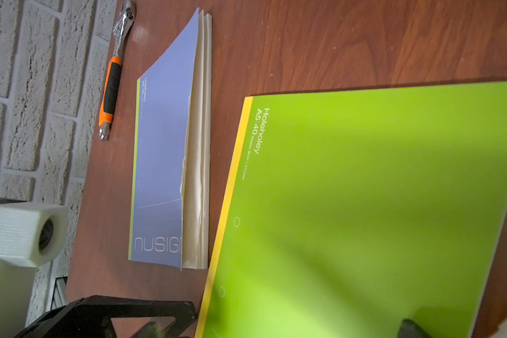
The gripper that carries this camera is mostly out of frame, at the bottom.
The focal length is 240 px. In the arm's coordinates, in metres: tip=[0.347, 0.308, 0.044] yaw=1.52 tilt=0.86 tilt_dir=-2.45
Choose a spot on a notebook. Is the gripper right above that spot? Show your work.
Notebook: pixel (371, 179)
Where the gripper would land: (324, 313)
Error right in the picture ≈ 0.026 m
Error up in the picture ≈ 0.062 m
Picture right, in the arm's axes = (cos(yaw), sin(yaw)) = (cos(1.52), sin(1.52)) = (0.051, 0.999)
Picture up, in the arm's axes = (-sin(yaw), cos(yaw)) = (-0.999, 0.051)
Move = error right × picture right + error up × picture up = 0.026 × (0.051, 0.999) + 0.062 × (-0.999, 0.051) = (-0.061, 0.029) m
New position = tip + move = (0.347, 0.308) + (-0.061, 0.029) = (0.286, 0.337) m
Length of the move = √((-0.061)² + 0.029²) = 0.068 m
Lined up (within 0.02 m)? 0.068 ≥ 0.02, so no
